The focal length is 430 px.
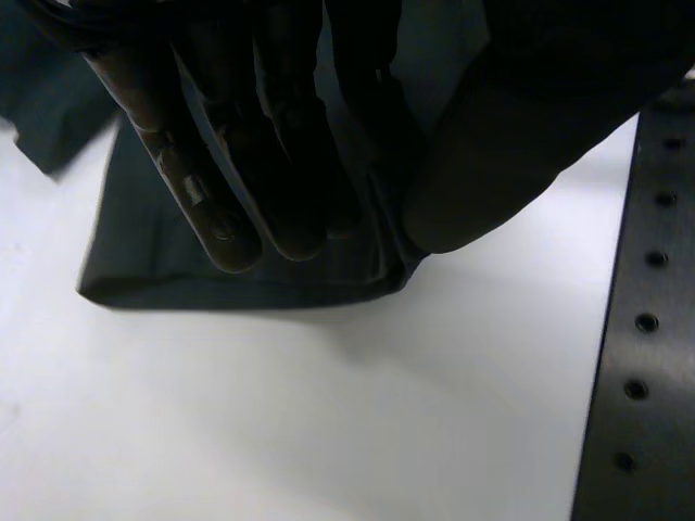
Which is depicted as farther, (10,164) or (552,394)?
(10,164)

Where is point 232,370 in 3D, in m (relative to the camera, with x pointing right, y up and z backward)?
(-0.075, -0.069, -0.274)

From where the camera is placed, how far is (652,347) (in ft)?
0.68

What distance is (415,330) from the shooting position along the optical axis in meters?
0.25

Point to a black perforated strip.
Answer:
(641, 327)

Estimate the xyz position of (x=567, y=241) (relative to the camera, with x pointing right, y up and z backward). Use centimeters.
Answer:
(12.5, 1.3, -24.2)

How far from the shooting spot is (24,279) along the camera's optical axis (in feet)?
1.15

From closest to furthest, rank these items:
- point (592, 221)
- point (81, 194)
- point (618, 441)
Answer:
1. point (618, 441)
2. point (592, 221)
3. point (81, 194)

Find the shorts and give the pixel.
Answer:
(218, 287)

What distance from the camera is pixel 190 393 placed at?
278 mm

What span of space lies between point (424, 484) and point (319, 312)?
114 mm

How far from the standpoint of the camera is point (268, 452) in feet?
0.83

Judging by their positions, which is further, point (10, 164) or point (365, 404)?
point (10, 164)

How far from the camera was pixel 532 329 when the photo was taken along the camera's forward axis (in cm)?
23.3

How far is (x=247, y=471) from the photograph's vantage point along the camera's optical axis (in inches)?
9.91

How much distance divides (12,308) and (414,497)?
1.117 feet

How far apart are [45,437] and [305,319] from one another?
8.12 inches

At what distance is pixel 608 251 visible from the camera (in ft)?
0.77

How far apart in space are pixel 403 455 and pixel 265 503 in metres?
0.09
